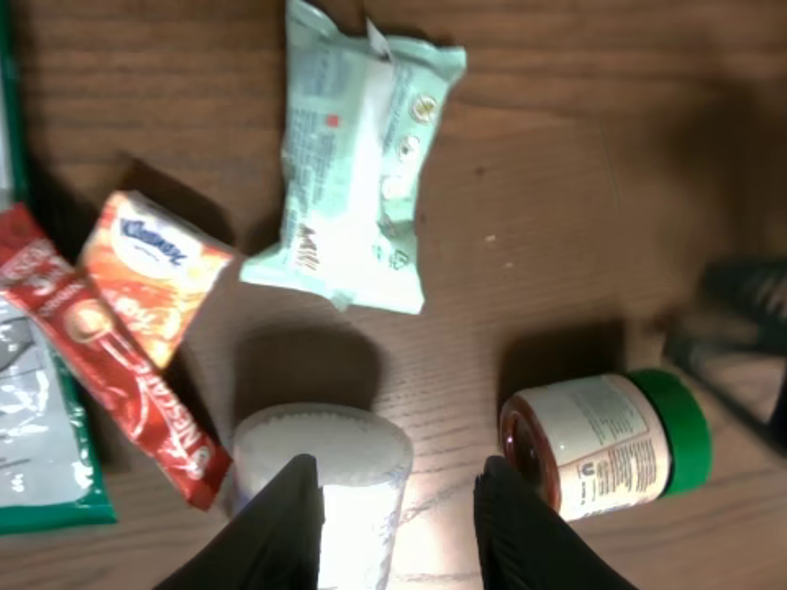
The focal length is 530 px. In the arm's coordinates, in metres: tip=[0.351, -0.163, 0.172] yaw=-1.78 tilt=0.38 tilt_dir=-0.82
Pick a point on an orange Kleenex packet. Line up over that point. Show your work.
Orange Kleenex packet: pixel (154, 263)
Spot straight below the gripper: (313, 308)
Gap right in the picture ~ -0.068 m
Gap up in the picture ~ 0.026 m
Picture right, in the arm's axes = (cos(yaw), sin(yaw)) = (cos(-1.78), sin(-1.78)) = (-0.208, -0.978)
Picture up, in the arm's axes = (-sin(yaw), cos(yaw)) = (0.978, -0.208)
Move = gap right * picture right + gap up * picture up = -0.068 * (-0.208, -0.978) + 0.026 * (0.978, -0.208) = (0.040, 0.061) m
New position = tip + move = (0.351, -0.163) + (0.040, 0.061) = (0.391, -0.102) m
Length of the move = sqrt(0.040**2 + 0.061**2) = 0.073 m
Lined up already (within 0.02 m)? 0.073 >= 0.02, so no
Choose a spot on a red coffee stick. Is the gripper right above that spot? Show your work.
Red coffee stick: pixel (41, 284)
Spot straight below the gripper: (313, 308)
Gap right in the picture ~ -0.106 m
Gap up in the picture ~ 0.021 m
Picture right, in the arm's axes = (cos(yaw), sin(yaw)) = (cos(-1.78), sin(-1.78)) = (-0.208, -0.978)
Picture up, in the arm's axes = (-sin(yaw), cos(yaw)) = (0.978, -0.208)
Move = gap right * picture right + gap up * picture up = -0.106 * (-0.208, -0.978) + 0.021 * (0.978, -0.208) = (0.043, 0.099) m
New position = tip + move = (0.351, -0.163) + (0.043, 0.099) = (0.394, -0.064) m
Length of the move = sqrt(0.043**2 + 0.099**2) = 0.108 m
Lined up (within 0.02 m)? 0.108 >= 0.02, so no
